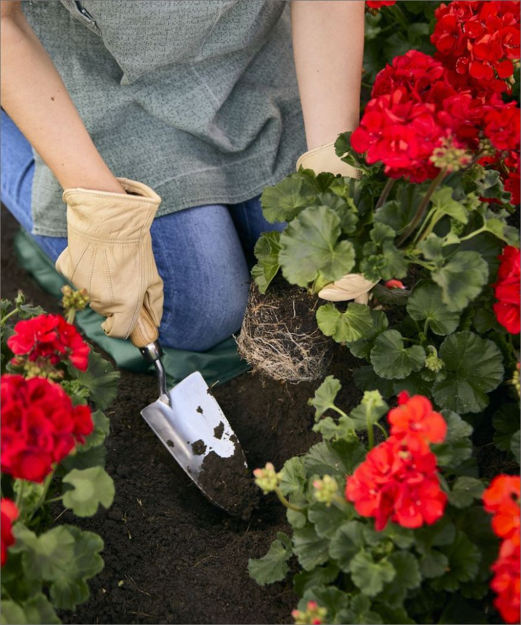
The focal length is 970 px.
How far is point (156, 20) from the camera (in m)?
1.052
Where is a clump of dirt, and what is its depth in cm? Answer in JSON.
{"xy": [284, 334], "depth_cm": 107.0}
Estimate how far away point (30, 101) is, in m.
0.986
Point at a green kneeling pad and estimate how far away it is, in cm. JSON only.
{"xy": [125, 350], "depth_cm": 124.3}
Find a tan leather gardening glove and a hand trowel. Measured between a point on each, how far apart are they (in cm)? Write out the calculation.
Tan leather gardening glove: at (114, 253), depth ≈ 102.7 cm
Hand trowel: at (196, 430), depth ≈ 112.0 cm
Offset in the image plane ≈ 21.4 cm
Depth offset = 112.0 − 102.7 = 9.3 cm
Straight-line distance = √(offset in the image plane² + depth offset²) = √(21.4² + 9.3²) = 23.3 cm
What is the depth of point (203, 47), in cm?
112.5
